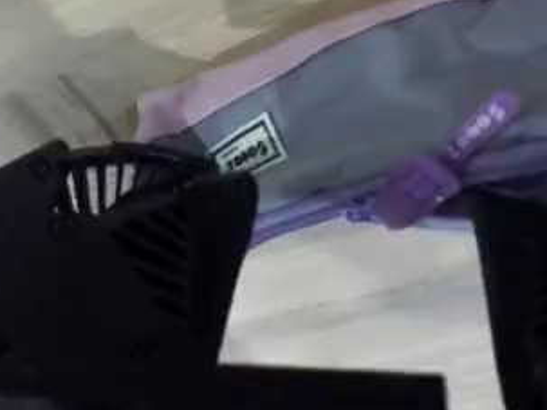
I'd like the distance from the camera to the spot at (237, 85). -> 262 mm
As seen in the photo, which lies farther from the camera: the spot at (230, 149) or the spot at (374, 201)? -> the spot at (230, 149)
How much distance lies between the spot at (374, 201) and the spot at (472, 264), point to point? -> 166 mm
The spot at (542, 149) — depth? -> 195 mm
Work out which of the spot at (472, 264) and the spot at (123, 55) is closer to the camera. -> the spot at (123, 55)
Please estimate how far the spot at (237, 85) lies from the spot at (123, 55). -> 71 mm
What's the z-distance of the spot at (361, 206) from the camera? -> 223 mm
